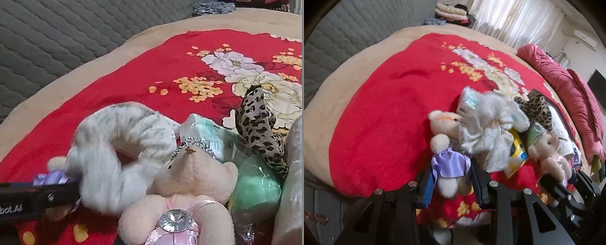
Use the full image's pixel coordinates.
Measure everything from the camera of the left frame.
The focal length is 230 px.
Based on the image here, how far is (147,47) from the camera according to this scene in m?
0.687

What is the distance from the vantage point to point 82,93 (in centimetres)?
43.5

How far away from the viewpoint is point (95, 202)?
0.546 feet

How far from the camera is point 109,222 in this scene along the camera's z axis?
188 mm

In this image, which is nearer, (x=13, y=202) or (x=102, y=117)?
(x=13, y=202)

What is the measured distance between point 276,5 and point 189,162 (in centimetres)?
203.8

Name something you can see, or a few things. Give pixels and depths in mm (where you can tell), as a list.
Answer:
- fluffy white scrunchie (118, 156)
- pink dress (180, 229): 90 mm

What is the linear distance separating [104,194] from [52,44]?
0.604m

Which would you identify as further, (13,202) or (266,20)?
(266,20)

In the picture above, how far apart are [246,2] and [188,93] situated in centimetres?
173.7

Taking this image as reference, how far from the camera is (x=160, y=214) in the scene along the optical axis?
100 millimetres

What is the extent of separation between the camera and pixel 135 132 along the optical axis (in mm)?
188

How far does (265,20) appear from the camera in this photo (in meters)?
0.988

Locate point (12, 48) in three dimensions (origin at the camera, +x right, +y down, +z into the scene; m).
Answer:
(-0.375, -0.218, 0.510)

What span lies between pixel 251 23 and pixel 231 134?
3.005 feet

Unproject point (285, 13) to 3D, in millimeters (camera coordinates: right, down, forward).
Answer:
(912, -846, 1300)

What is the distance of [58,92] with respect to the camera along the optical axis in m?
0.508

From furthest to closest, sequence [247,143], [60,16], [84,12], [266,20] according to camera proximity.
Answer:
[266,20] → [84,12] → [60,16] → [247,143]
